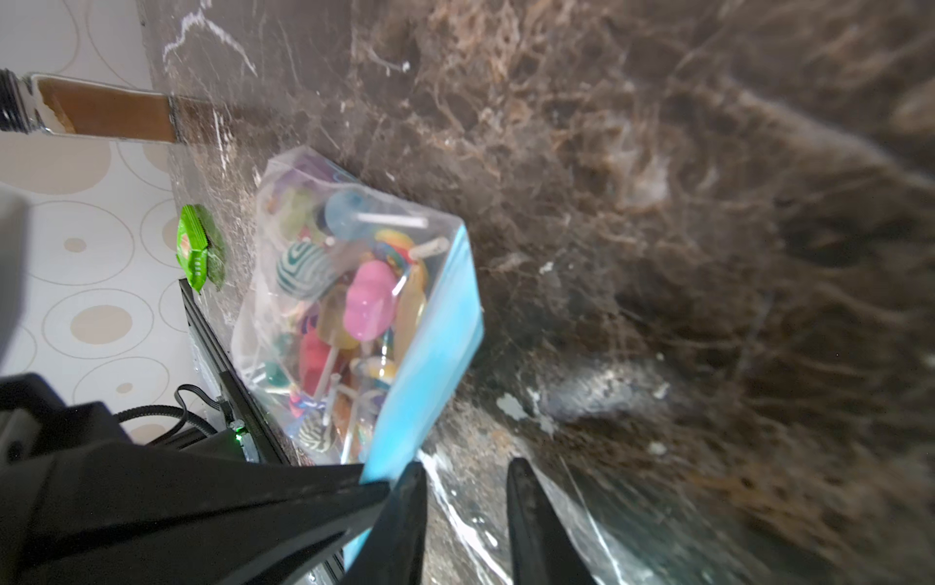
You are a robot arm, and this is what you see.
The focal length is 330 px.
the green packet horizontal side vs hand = Left.
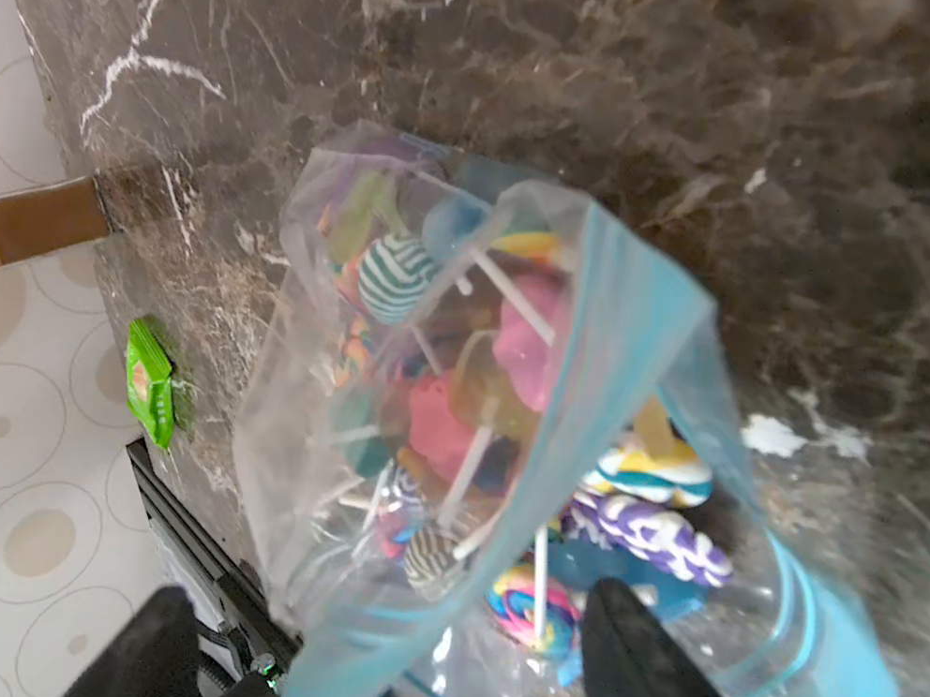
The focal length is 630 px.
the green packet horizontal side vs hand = Left.
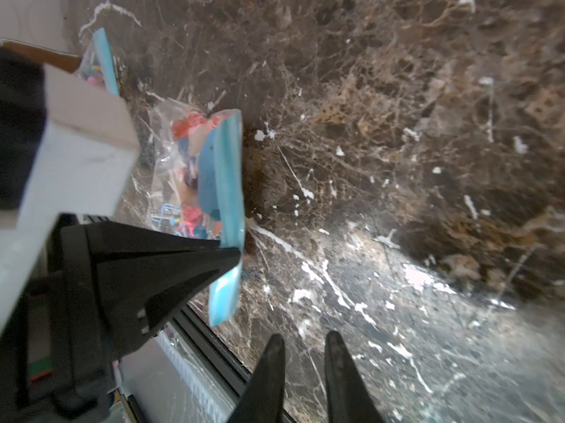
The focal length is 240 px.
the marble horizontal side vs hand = Right.
